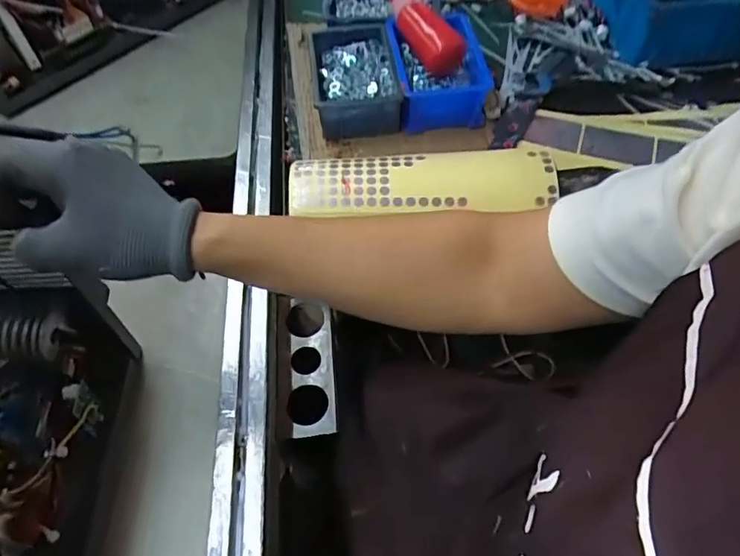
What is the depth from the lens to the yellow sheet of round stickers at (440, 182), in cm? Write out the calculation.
Edge pixels: (289, 185), (556, 179)
Real size parallel to the image plane ≈ 27.2 cm
Apparent size = sqrt((556 - 289)^2 + (185 - 179)^2) = 267 px
Focal length ≈ 530 px
Depth = focal length * real size / apparent size = 530 * 27.2 / 267 = 54.0 cm
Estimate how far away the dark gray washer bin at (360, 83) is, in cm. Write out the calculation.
Edge pixels: (356, 25), (356, 138)
Real size parallel to the image plane ≈ 12.7 cm
Apparent size = 138 - 25 = 113 px
Depth = focal length * real size / apparent size = 530 * 12.7 / 113 = 59.6 cm
